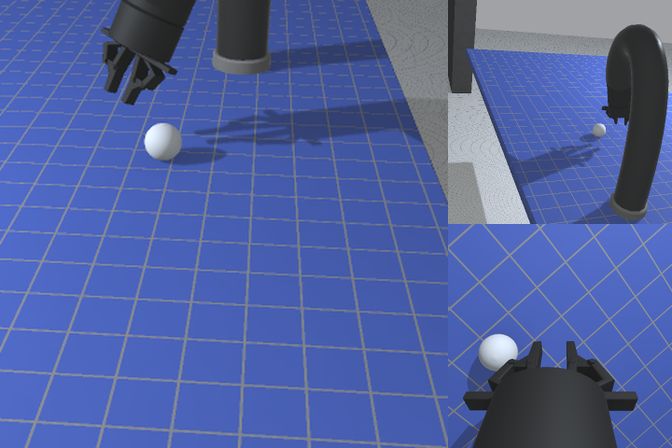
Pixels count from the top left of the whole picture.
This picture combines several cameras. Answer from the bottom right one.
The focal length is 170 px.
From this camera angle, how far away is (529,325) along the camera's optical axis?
21.9cm

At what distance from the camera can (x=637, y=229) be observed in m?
0.216

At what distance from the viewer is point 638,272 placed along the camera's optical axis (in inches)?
8.94

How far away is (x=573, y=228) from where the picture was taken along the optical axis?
8.07 inches

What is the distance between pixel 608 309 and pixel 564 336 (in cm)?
6.9

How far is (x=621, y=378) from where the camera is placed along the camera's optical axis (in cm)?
25.4

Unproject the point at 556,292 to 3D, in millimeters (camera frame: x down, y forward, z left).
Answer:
(-55, 216, 4)

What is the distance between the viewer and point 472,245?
193 mm

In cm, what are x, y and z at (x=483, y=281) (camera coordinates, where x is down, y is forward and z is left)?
(-6.4, 20.2, 8.9)

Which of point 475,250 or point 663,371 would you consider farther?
point 663,371

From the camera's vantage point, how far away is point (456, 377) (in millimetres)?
218

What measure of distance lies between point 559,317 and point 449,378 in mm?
158

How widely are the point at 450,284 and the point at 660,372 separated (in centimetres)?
30.9

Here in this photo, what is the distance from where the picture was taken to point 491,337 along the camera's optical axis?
7.40 inches

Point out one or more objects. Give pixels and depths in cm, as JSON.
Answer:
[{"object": "ball", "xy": [497, 351], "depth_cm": 17.8}]

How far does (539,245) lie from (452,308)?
0.126m
